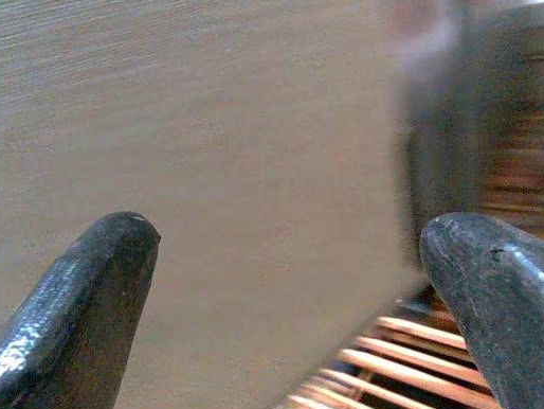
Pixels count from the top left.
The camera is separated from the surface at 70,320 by 6.0 centimetres.
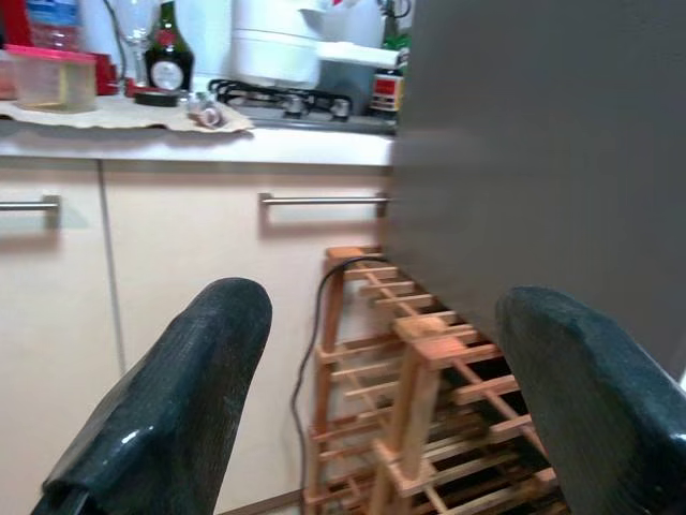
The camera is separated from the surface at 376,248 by 70.3 centimetres.
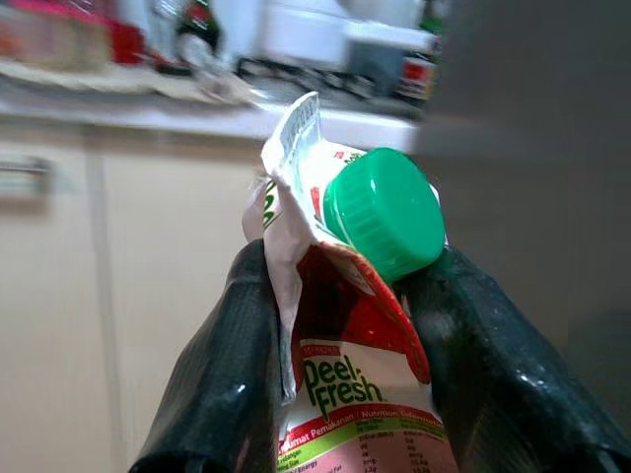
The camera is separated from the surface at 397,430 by 8.8 centimetres.
